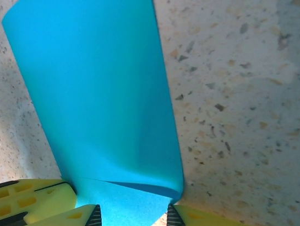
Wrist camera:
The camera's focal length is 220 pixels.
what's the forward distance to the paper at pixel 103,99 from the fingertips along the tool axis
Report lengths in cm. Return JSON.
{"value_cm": 3}
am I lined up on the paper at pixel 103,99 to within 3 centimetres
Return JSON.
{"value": false}
